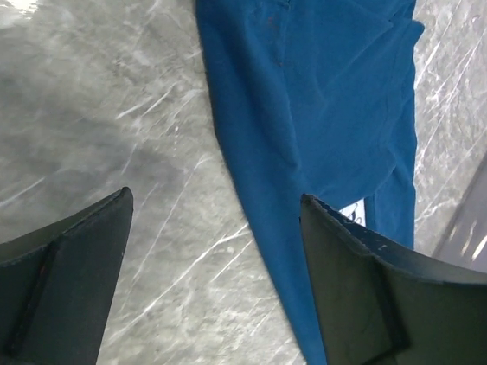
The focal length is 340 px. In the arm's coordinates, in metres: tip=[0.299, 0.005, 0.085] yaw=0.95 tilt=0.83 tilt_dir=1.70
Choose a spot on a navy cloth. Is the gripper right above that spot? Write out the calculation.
Navy cloth: at (310, 35)
Going straight down, the gripper lands at: (141, 153)
Gap right in the picture ≈ 0.114 m
Gap up in the picture ≈ 0.068 m
Picture right, in the arm's axes = (cos(yaw), sin(yaw)) = (cos(0.95), sin(0.95)) = (0.582, 0.813)
Picture up, in the arm's axes = (-sin(yaw), cos(yaw)) = (-0.813, 0.582)
Move = gap right × picture right + gap up × picture up = 0.114 × (0.582, 0.813) + 0.068 × (-0.813, 0.582) = (0.011, 0.132) m
New position = tip + move = (0.299, 0.005) + (0.011, 0.132) = (0.310, 0.137) m
Distance to move = √(0.011² + 0.132²) = 0.132 m
Lined up (within 0.02 m)? 0.132 ≥ 0.02, so no
